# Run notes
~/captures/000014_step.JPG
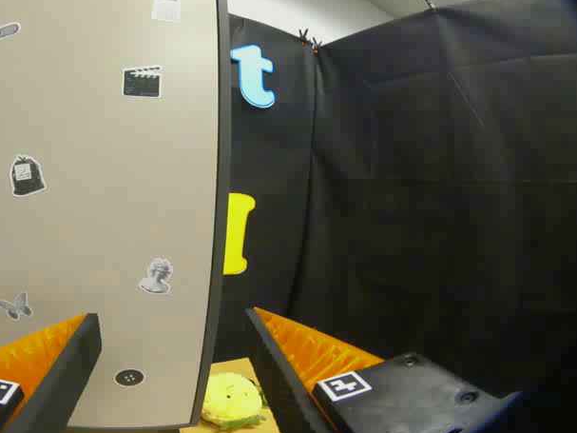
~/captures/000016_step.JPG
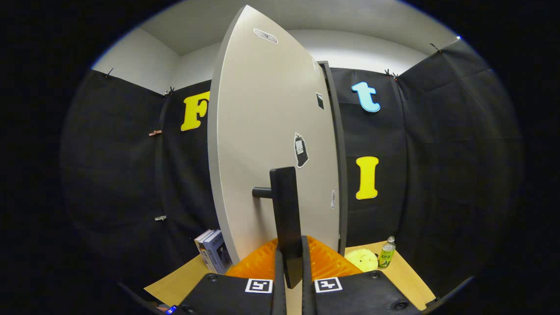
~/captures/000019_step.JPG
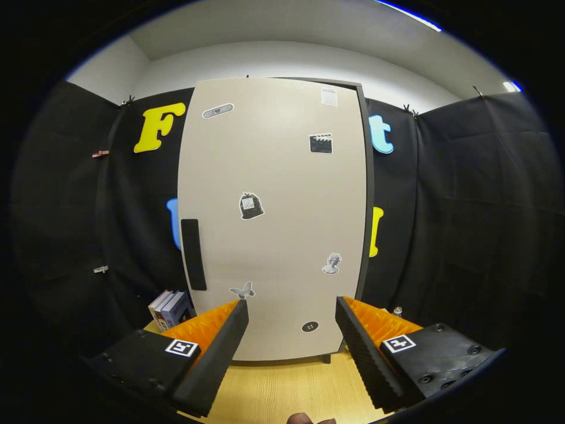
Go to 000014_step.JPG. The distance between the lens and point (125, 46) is 23 cm.
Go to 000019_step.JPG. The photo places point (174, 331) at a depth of 8 cm.
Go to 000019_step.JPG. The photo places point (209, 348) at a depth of 7 cm.
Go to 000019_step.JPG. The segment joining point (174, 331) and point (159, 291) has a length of 89 cm.
